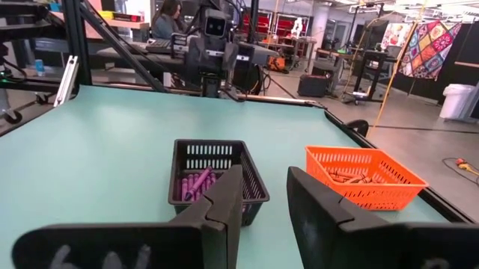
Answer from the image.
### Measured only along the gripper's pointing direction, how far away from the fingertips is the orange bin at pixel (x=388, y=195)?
0.192m.

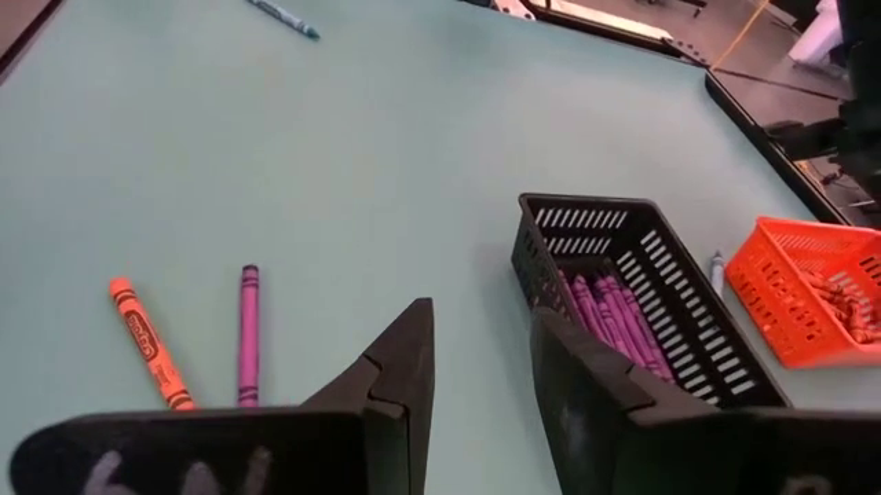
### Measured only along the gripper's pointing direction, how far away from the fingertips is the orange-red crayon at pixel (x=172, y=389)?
0.059m.

